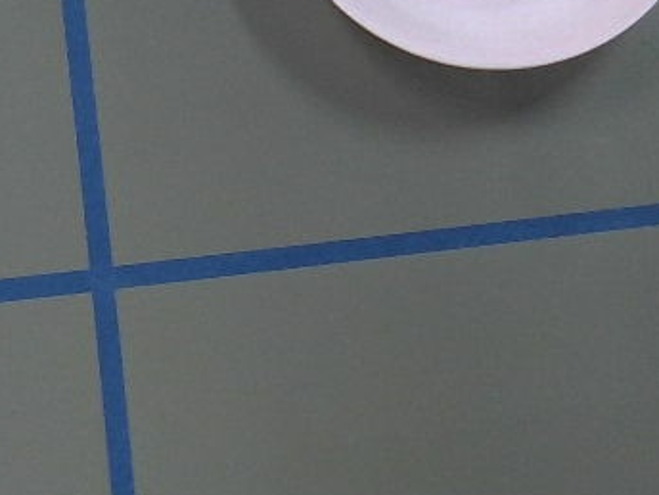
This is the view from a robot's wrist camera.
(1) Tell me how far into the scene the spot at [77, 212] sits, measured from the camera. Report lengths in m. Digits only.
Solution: 0.388
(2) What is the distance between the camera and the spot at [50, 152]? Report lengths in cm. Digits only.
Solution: 39.1
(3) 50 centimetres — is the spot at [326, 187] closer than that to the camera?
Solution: Yes
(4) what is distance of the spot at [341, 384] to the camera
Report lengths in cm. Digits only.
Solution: 39.1
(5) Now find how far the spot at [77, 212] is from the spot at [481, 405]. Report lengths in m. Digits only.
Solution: 0.199
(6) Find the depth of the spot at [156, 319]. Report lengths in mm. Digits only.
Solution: 386
